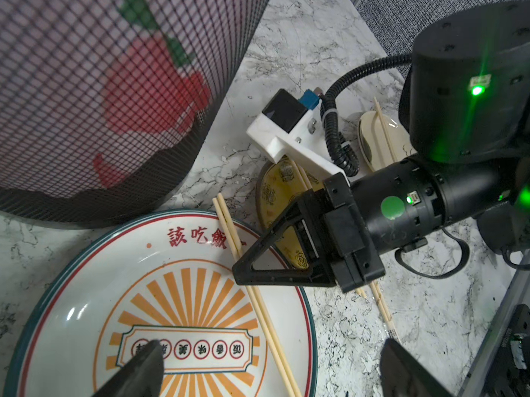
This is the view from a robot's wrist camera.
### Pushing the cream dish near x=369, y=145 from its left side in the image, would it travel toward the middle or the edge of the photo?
The edge

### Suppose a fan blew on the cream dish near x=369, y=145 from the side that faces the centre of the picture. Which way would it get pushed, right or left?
Right

